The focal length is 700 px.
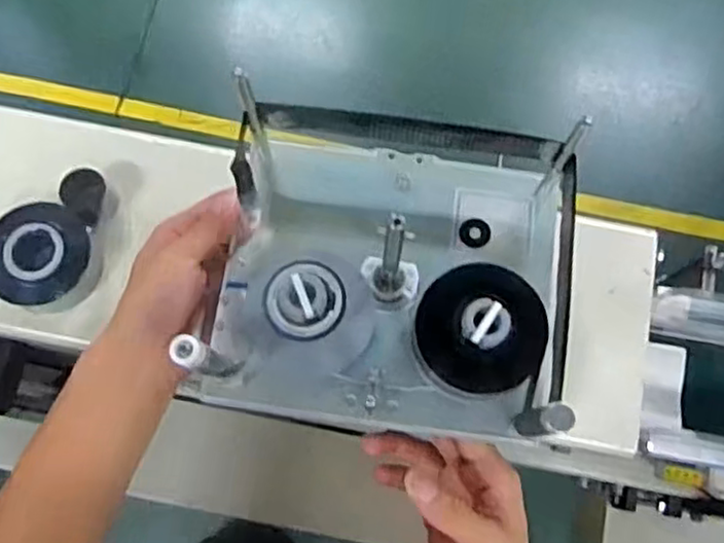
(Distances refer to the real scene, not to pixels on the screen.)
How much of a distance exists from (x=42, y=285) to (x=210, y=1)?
178.7 centimetres

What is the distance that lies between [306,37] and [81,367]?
1.792 m

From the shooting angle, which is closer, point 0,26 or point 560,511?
point 560,511

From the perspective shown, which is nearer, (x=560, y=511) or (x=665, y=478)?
(x=665, y=478)

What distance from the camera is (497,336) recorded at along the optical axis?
36.0 centimetres

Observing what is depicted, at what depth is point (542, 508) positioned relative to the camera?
1.726 meters

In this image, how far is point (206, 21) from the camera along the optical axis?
82.71 inches

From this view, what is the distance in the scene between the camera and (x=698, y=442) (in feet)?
2.169

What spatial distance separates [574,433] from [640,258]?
0.464ft

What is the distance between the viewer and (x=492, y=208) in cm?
46.3

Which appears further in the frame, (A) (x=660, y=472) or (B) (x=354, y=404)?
(A) (x=660, y=472)

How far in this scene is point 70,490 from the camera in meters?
0.421

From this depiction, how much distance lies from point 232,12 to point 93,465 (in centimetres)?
189.0

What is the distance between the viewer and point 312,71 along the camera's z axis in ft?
6.869

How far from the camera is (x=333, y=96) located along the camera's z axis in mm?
2164

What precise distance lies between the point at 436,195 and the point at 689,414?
384 millimetres

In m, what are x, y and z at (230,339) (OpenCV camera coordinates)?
(-0.080, 0.042, 0.428)

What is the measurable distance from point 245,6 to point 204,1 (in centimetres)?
12.5

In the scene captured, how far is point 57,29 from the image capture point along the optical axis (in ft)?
7.369

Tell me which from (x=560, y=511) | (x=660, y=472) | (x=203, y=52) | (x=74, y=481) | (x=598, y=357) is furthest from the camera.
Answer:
(x=203, y=52)

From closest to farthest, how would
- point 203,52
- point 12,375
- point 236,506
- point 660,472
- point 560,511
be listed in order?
point 12,375, point 660,472, point 236,506, point 560,511, point 203,52

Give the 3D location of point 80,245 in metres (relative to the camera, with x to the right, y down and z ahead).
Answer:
(-0.204, -0.019, 0.513)

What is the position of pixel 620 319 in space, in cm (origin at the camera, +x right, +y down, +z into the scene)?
(19.1, 3.5, 50.9)
